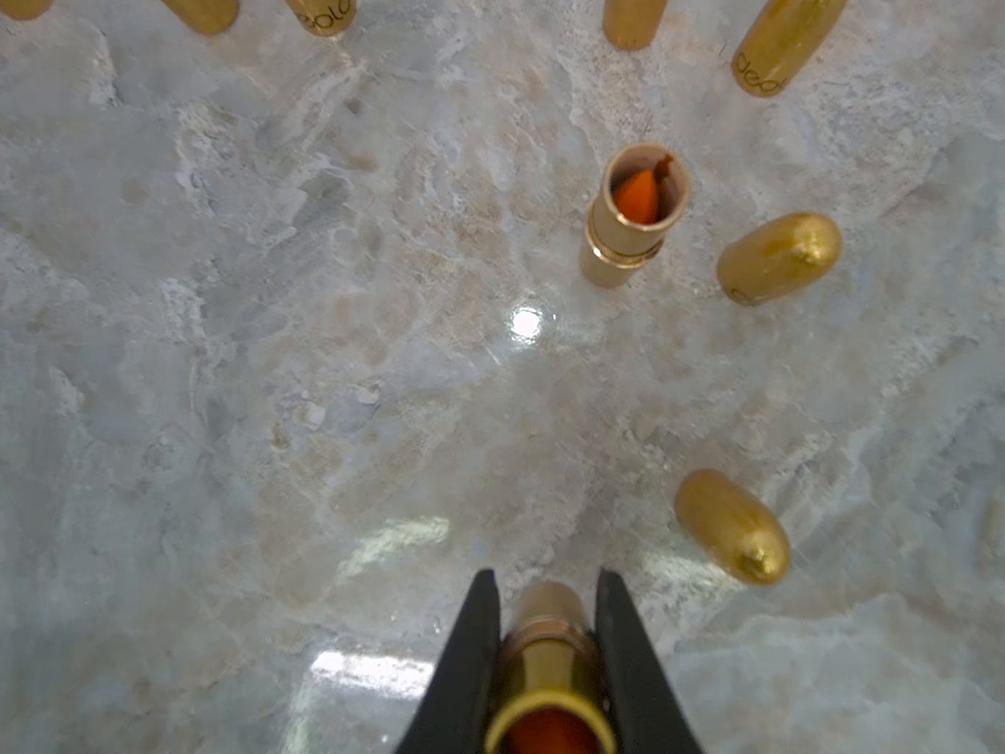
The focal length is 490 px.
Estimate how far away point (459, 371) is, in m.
0.15
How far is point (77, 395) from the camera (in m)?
0.14
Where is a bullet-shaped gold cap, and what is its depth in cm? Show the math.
Position in the image: (791, 27)
Edge pixels: (767, 2), (820, 42)
Apparent size = √((820 - 767)² + (42 - 2)²) = 66 px
Real size ≈ 1.8 cm
Depth = focal length × real size / apparent size = 490 × 1.8 / 66 = 13.4 cm
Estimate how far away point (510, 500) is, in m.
0.14
